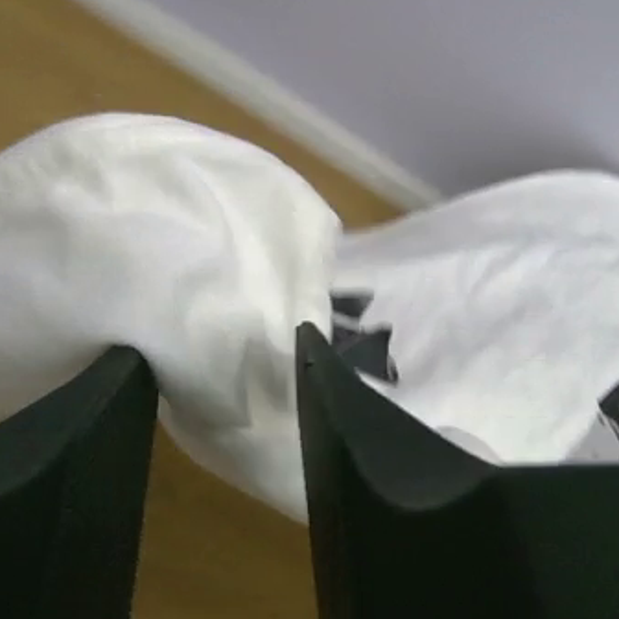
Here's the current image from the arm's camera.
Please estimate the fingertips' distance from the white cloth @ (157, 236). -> 0.026 metres
